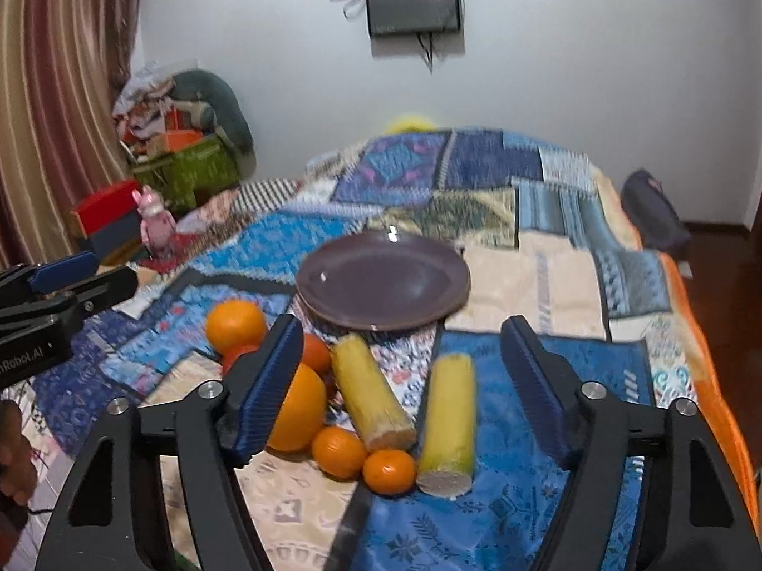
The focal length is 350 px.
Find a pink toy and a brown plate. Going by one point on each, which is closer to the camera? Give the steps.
Pink toy: pixel (157, 226), depth ~ 90.8 cm
Brown plate: pixel (368, 281), depth ~ 39.9 cm
Depths: 39.9 < 90.8
Closer: brown plate
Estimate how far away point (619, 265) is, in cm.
33.2
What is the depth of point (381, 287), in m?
0.387
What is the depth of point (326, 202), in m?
0.679
